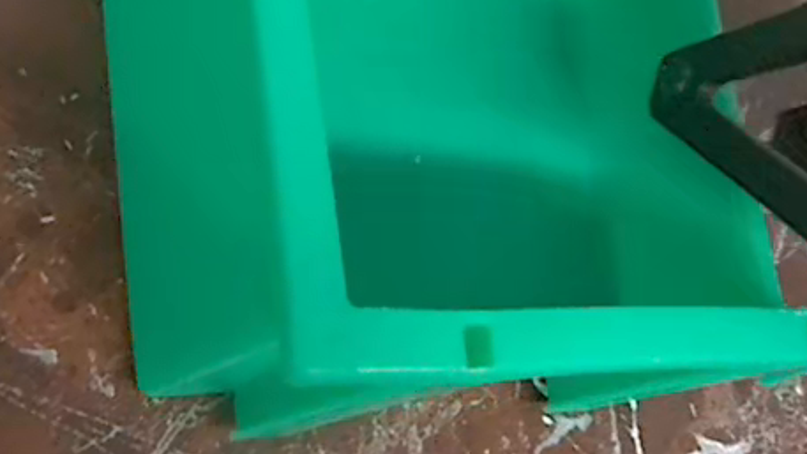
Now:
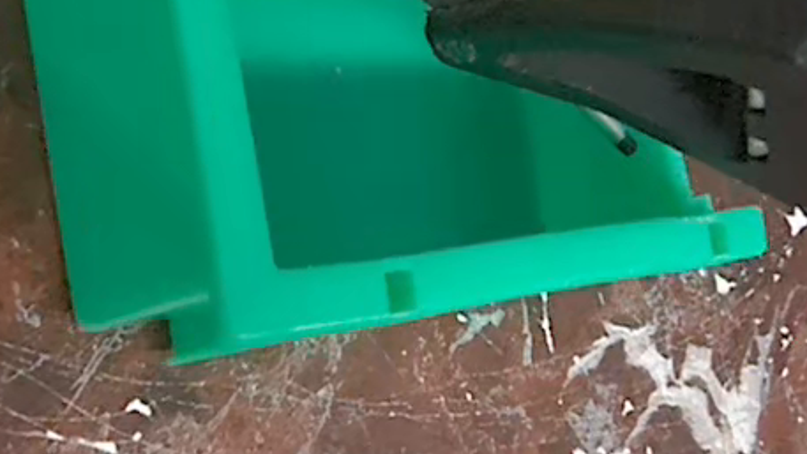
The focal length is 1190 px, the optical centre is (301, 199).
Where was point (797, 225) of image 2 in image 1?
out of view
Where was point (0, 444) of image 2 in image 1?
out of view
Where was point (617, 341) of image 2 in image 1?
out of view
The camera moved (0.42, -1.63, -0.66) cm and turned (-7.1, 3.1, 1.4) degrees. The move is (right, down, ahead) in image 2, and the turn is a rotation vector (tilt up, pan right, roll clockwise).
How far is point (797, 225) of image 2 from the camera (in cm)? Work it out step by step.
Same point in image 1: out of view, so can't triangulate
Depth: about 40.4 cm
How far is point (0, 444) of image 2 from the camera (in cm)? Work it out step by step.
Same point in image 1: out of view, so can't triangulate
Depth: about 23.8 cm
